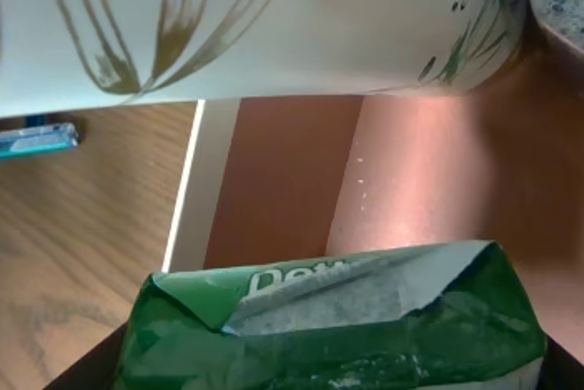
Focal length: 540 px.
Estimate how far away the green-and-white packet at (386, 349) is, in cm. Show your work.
True size ≈ 5.5 cm
Endpoints: (122, 349), (546, 349)
Apparent size = 546 − 122 = 424 px
Depth = focal length × true size / apparent size = 540 × 5.5 / 424 = 7.0 cm
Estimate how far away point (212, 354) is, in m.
0.07
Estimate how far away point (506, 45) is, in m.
0.13
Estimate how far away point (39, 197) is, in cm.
25.9
